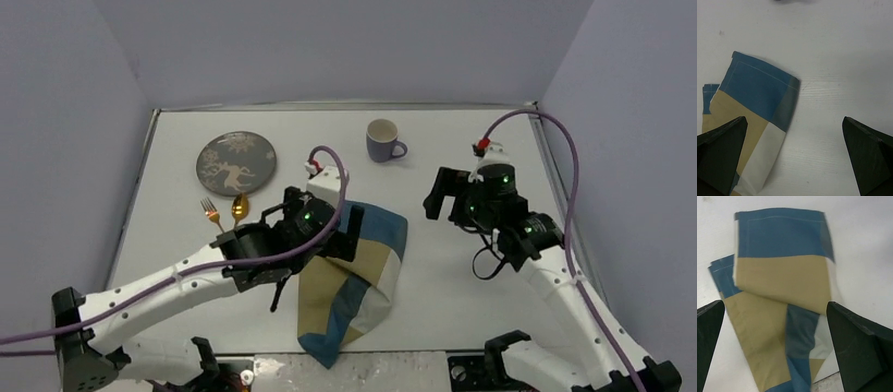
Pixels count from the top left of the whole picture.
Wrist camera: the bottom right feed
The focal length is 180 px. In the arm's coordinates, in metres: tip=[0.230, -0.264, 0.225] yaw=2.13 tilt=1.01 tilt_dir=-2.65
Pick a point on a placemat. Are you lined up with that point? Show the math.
Placemat: at (783, 274)
Going straight down, the gripper lands at: (768, 305)
Error right in the picture ≈ 0.029 m
Error up in the picture ≈ 0.063 m
Picture right, in the arm's axes = (cos(yaw), sin(yaw)) = (cos(2.13), sin(2.13)) = (-0.531, 0.848)
Picture up, in the arm's axes = (-sin(yaw), cos(yaw)) = (-0.848, -0.531)
Move = error right × picture right + error up × picture up = 0.029 × (-0.531, 0.848) + 0.063 × (-0.848, -0.531) = (-0.069, -0.009) m
Target = tip + move = (0.230, -0.264) + (-0.069, -0.009) = (0.161, -0.273) m
Length of the move = √((-0.069)² + (-0.009)²) = 0.070 m
Lined up (within 0.02 m)? 0.070 ≥ 0.02, so no
